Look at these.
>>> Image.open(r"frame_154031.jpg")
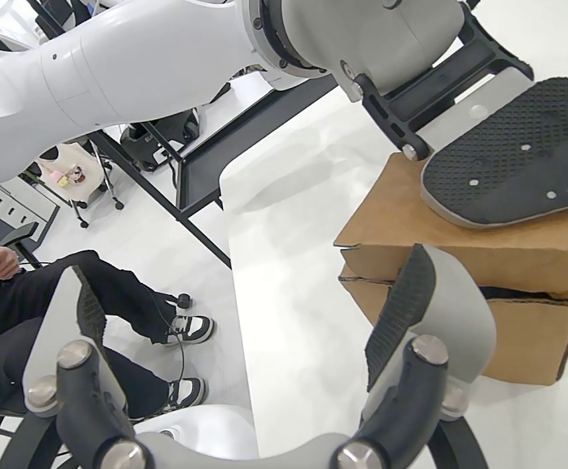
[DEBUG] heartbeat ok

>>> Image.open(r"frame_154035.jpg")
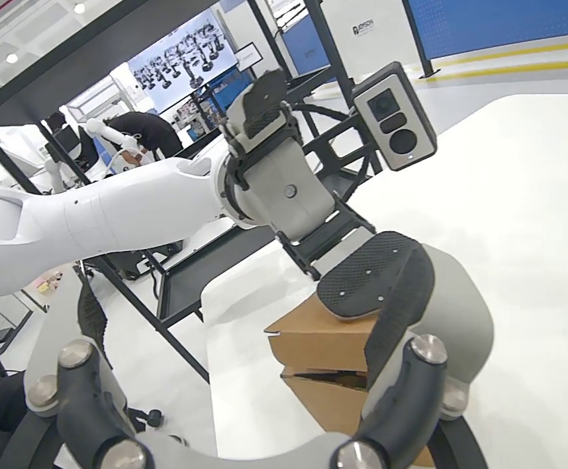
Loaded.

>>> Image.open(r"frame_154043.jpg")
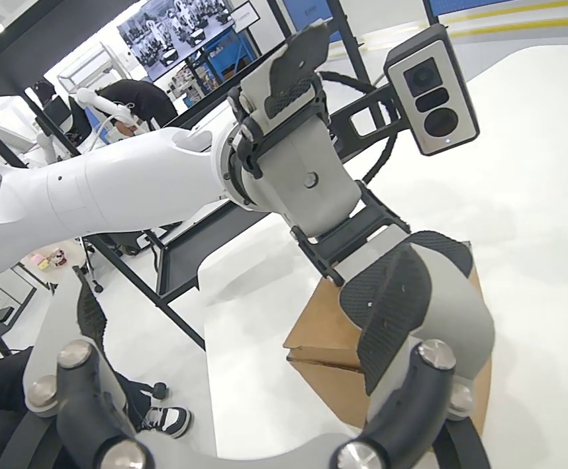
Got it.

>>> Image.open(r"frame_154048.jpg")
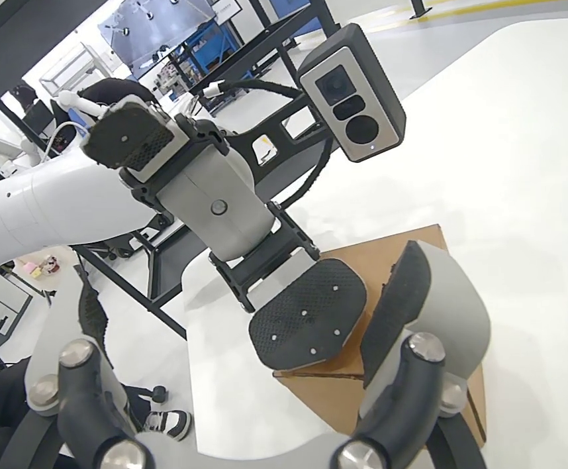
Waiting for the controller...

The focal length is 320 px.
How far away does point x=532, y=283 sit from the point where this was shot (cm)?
Around 20.6 centimeters.

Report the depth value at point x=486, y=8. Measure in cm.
Around 207.4 centimeters.

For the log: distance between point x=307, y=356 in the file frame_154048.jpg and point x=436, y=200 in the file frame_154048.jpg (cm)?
Around 21.4 centimeters.

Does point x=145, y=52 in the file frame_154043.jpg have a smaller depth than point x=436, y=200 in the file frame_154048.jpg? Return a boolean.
False

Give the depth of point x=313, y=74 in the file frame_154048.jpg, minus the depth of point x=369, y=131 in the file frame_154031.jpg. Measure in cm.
-15.7 centimeters.

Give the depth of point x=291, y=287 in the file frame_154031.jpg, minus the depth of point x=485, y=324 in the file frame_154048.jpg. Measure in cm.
18.1 centimeters.

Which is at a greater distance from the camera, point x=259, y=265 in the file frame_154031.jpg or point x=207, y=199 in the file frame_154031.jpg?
Point x=207, y=199 in the file frame_154031.jpg.

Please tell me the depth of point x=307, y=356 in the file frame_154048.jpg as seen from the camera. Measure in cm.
Around 14.1 centimeters.

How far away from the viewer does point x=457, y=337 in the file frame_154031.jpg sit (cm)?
Around 8.0 centimeters.

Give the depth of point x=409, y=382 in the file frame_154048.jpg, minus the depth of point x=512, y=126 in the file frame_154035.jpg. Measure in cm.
-36.9 centimeters.

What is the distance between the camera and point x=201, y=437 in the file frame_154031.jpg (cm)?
Around 51.6 centimeters.

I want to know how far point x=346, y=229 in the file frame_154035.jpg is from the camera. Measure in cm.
Around 21.1 centimeters.

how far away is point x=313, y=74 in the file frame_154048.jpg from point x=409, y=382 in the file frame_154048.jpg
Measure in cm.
Around 15.4 centimeters.

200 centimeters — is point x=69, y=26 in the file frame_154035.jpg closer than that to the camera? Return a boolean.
False

